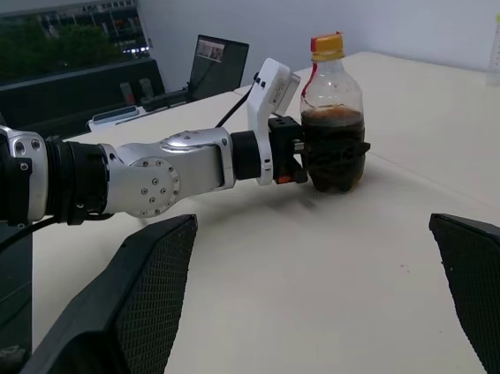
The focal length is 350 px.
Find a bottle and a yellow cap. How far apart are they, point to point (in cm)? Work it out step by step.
Bottle: at (330, 99), depth: about 32.9 cm
Yellow cap: at (327, 47), depth: about 31.5 cm
Offset in the image plane: about 4.4 cm
Depth offset = 32.9 - 31.5 = 1.4 cm
Distance = sqrt(offset in the image plane^2 + depth offset^2) = sqrt(4.4^2 + 1.4^2) = 4.6 cm
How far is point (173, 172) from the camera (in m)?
0.296
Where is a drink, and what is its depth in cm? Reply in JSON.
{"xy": [334, 169], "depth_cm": 35.3}
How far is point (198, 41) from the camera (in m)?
1.067
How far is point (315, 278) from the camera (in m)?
0.284
